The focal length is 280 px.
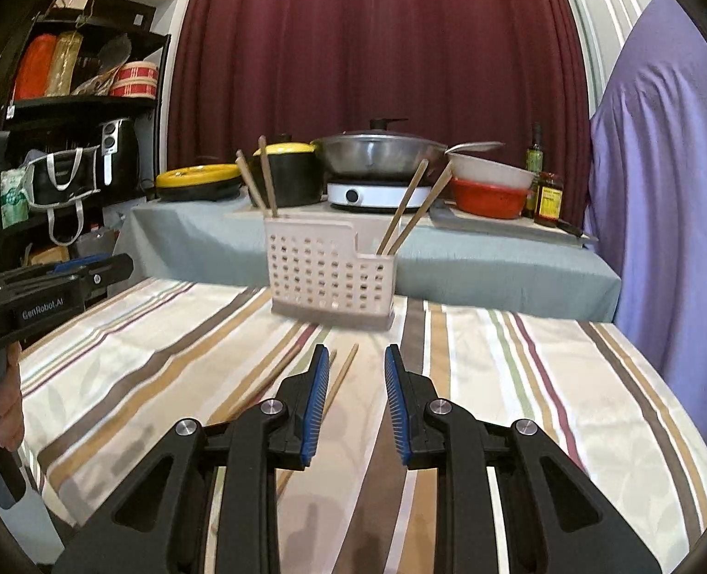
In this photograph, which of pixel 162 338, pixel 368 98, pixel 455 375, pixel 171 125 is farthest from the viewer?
pixel 171 125

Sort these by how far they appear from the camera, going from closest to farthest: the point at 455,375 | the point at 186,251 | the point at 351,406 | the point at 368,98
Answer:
the point at 351,406, the point at 455,375, the point at 186,251, the point at 368,98

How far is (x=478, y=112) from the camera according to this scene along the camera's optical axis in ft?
2.58

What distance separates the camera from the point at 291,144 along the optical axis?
670 mm

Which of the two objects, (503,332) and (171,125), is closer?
(503,332)

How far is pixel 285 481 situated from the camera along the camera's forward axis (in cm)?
17.3

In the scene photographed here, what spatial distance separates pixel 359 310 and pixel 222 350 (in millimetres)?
190

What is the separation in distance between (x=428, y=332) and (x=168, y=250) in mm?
711

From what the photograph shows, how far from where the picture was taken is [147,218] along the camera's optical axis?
67.0 cm

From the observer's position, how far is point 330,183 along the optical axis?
0.62 metres

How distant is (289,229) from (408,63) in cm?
86.1

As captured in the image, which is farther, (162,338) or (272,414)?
(162,338)

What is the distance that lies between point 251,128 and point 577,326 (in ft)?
4.05

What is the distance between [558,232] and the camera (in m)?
0.50

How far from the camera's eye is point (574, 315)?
1.464ft

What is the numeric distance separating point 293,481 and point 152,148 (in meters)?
1.30

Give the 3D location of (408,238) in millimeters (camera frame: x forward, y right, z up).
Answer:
(526, 104, 92)

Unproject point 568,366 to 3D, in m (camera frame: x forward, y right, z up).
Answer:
(0.286, 0.285, -0.107)

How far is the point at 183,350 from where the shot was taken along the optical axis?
0.32 metres

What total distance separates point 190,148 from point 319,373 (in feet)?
4.41

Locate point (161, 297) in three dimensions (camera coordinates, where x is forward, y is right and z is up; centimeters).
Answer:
(46.1, -37.3, -2.2)

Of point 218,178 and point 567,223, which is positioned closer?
point 567,223

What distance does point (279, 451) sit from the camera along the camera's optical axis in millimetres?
64
